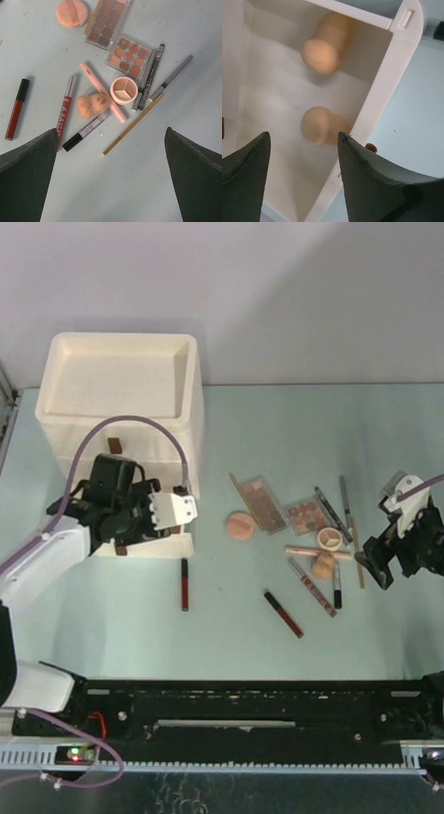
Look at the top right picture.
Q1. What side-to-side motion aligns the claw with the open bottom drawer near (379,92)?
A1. Right: 4.7 cm

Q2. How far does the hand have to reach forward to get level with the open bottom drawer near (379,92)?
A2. Approximately 0.6 cm

